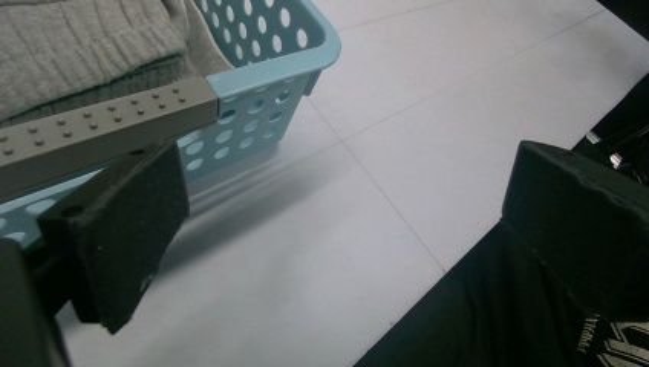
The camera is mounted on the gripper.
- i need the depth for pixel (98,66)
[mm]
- Approx. 153 mm
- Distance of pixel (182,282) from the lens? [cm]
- Approx. 15.6 cm
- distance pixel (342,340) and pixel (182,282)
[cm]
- Approx. 8.3 cm
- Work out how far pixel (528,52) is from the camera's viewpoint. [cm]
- Approx. 36.7 cm
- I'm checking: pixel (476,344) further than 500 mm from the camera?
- No
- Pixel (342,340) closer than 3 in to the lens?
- No
